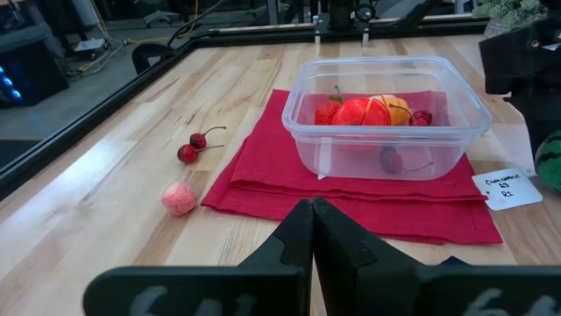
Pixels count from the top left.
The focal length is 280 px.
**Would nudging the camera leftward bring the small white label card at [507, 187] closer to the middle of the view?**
No.

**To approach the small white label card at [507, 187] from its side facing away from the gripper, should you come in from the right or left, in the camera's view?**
Right.

